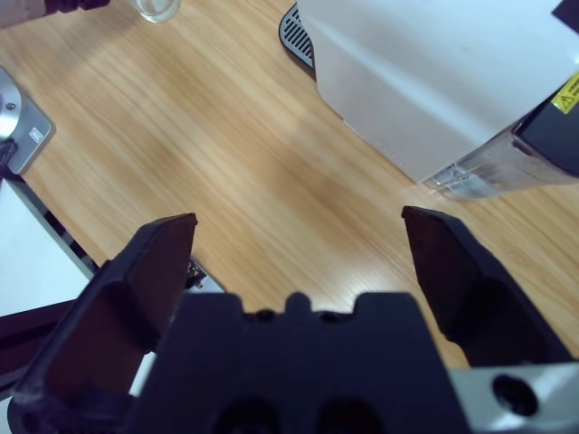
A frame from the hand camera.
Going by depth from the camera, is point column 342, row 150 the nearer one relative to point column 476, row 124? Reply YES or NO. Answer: NO
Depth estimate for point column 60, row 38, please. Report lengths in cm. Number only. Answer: 40.7
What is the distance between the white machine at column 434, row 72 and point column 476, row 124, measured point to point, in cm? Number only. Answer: 4.6
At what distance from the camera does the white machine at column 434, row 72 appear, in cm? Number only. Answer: 17.8
